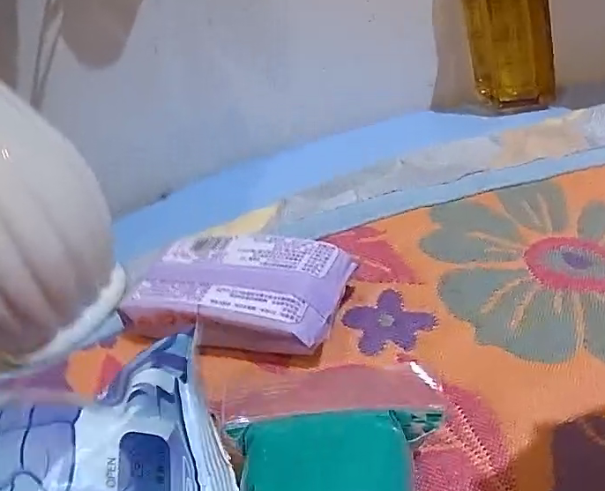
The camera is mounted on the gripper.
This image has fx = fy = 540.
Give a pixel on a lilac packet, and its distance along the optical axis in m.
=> (243, 292), 0.173 meters
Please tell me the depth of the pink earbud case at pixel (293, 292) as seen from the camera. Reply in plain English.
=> I don't see any pink earbud case in this image.
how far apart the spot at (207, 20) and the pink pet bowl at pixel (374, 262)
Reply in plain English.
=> There isn't a pink pet bowl in this view.
